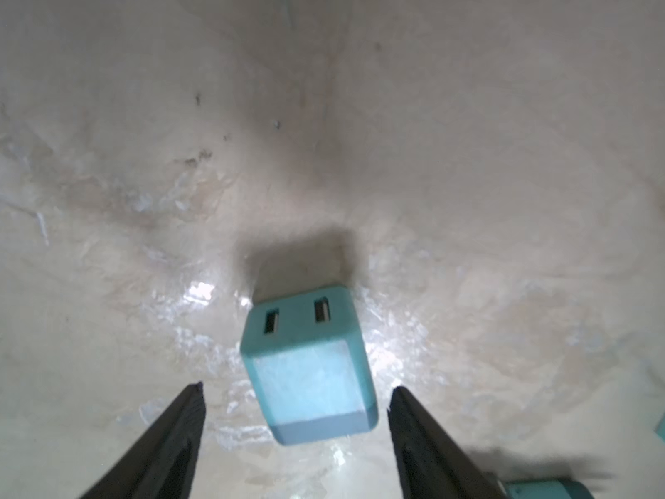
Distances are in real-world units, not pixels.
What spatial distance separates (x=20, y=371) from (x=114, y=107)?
12.6cm

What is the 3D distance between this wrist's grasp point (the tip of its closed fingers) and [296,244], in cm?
5.0

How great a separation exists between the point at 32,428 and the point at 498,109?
0.789ft

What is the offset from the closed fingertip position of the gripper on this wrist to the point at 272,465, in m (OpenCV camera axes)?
(-0.024, 0.063, 0.058)

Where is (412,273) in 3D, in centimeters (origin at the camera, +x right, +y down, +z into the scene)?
(2.9, 0.8, 10.8)

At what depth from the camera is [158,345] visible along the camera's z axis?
11.3 cm

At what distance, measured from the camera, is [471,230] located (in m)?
0.103

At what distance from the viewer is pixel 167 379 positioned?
12.1cm

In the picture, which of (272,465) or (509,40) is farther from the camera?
(272,465)

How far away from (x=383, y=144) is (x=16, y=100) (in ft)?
0.358

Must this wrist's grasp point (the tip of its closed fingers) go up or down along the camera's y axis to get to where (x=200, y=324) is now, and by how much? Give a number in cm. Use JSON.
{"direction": "up", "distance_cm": 2.0}

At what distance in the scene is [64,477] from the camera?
0.148 metres

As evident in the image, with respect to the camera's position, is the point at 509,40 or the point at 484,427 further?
the point at 484,427

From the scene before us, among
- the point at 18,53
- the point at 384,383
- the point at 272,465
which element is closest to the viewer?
the point at 18,53

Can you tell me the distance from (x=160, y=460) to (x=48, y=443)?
0.464 feet

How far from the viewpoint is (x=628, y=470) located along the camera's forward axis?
17.3cm

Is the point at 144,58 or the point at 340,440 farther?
the point at 340,440

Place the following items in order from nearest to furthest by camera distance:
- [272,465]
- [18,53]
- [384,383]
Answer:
[18,53] < [384,383] < [272,465]

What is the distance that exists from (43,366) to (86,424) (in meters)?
0.038

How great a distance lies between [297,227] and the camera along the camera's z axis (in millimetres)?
96

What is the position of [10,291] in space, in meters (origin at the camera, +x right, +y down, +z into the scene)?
(-0.125, 0.016, 0.096)

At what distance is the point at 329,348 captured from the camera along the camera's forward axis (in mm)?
87

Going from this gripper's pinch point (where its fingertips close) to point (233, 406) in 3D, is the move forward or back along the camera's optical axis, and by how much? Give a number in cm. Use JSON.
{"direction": "forward", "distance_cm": 3.6}

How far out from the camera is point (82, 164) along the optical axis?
80 millimetres

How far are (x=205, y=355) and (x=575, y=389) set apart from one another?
0.169 m

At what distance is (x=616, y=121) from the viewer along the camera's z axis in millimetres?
92

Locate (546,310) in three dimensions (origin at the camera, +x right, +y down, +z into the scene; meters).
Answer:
(0.084, 0.023, 0.121)
